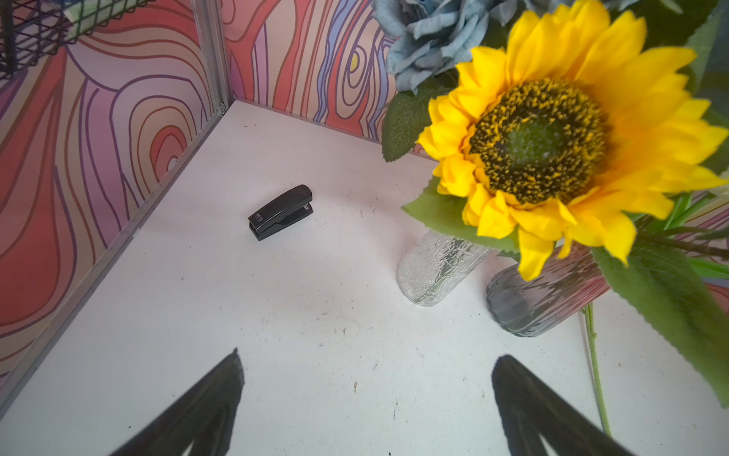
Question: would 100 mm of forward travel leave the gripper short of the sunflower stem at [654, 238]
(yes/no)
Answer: no

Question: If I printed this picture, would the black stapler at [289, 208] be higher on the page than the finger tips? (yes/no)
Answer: yes

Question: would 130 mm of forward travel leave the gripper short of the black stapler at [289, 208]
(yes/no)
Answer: yes

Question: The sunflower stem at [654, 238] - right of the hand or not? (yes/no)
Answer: yes

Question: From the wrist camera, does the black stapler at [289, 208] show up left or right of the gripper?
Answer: left

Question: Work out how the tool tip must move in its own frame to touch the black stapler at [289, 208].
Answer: 116 mm left, 67 mm down and 296 mm forward

